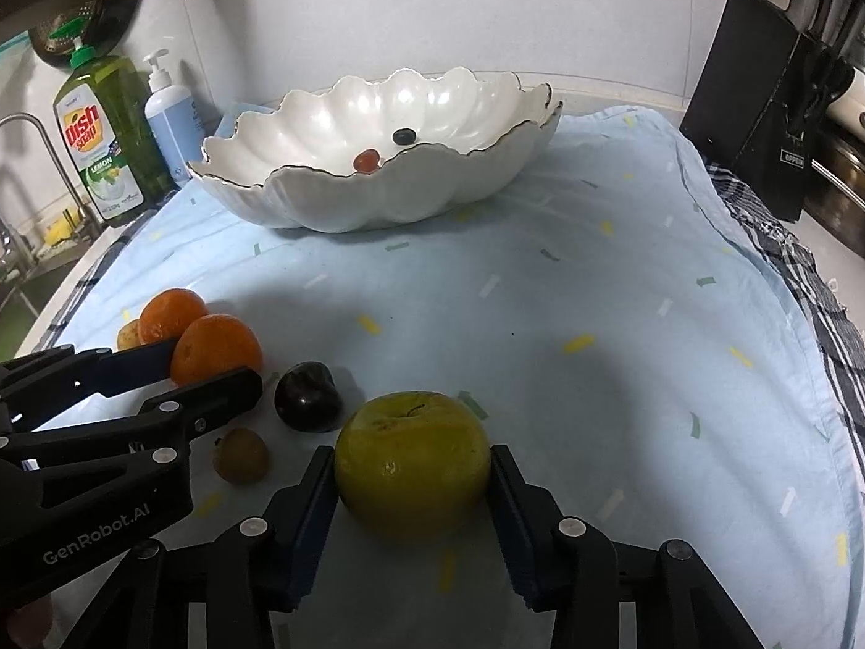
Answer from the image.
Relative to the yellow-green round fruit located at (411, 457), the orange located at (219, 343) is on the left in the image.
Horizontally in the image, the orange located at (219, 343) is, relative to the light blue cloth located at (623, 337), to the left.
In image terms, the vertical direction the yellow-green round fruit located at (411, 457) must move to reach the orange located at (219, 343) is up.
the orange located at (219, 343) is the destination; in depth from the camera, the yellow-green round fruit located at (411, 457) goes farther
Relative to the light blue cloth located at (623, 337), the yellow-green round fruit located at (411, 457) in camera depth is closer.
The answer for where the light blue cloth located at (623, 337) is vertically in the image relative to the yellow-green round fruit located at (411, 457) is up.
